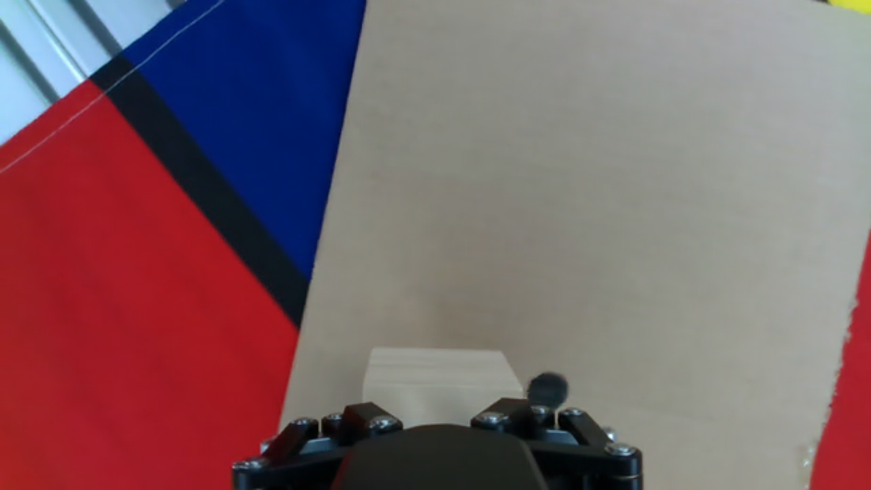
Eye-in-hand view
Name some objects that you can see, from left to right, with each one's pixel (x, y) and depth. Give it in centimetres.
black round knob: [550, 389], 32.7 cm
cardboard sheet: [663, 207], 32.6 cm

